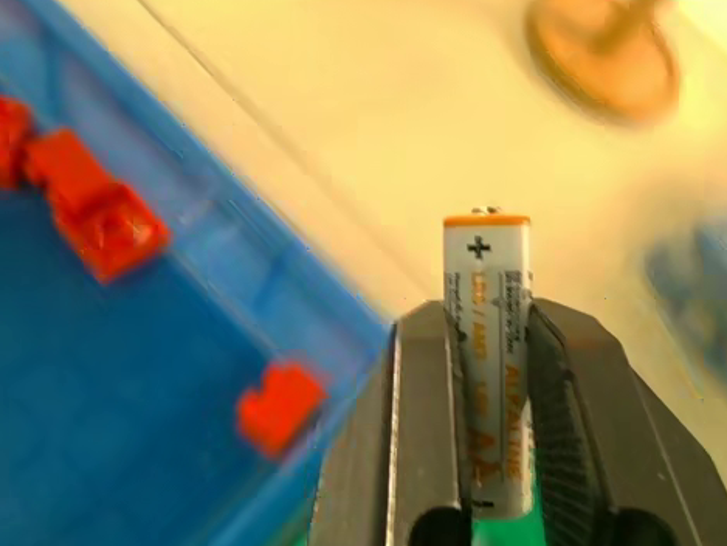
Q: What's the range from the camera to point (x=65, y=487) in millimetres? Roughly is fine.
A: 208 mm
Q: How far from point (x=65, y=487) is point (x=95, y=42) in millimetres? Roughly is fine.
A: 166 mm
Q: Is the camera more than 100 mm away from point (x=14, y=362)?
A: yes
